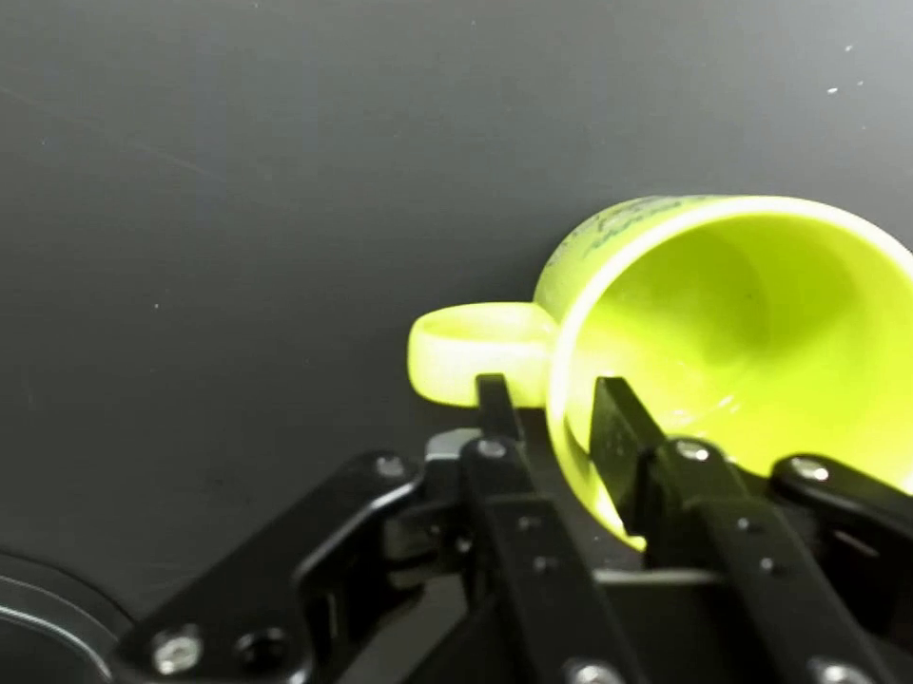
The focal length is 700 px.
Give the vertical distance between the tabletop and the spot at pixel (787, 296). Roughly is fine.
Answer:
approx. 2cm
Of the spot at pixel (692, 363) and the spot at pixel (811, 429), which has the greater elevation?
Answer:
the spot at pixel (811, 429)
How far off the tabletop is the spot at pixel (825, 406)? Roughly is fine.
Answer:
approx. 4cm
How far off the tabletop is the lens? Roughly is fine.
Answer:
approx. 24cm
